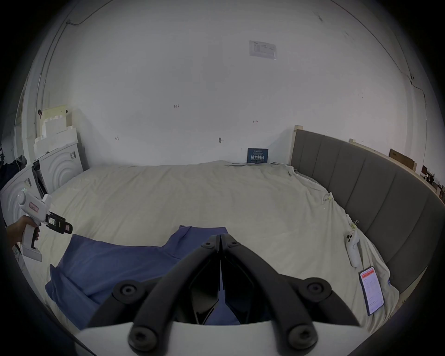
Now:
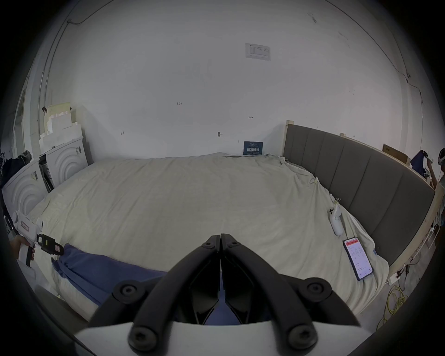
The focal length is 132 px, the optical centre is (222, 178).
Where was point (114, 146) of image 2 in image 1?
[109, 152]
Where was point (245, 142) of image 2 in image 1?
[249, 149]
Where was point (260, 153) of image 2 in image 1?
[265, 161]
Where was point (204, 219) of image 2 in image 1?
hidden
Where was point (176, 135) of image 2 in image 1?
[174, 141]
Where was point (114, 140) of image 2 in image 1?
[109, 145]
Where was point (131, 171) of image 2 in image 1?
[123, 181]
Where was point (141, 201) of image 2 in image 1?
[128, 222]
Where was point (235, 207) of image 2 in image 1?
[237, 236]
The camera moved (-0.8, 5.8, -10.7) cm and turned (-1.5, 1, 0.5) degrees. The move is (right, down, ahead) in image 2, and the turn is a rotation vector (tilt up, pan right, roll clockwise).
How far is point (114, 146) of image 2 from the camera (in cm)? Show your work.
Match in image 1: (109, 152)
Lens distortion: too large to triangulate
Depth ≈ 107.1 cm
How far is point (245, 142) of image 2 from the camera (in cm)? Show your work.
Match in image 1: (249, 149)
Lens distortion: small
Without the rotation = (249, 149) rotated by (1.5, -1, -0.5) degrees = (246, 145)
Shift in y = 145 - 142 = 3 px, too small to triangulate
Depth ≈ 114.2 cm
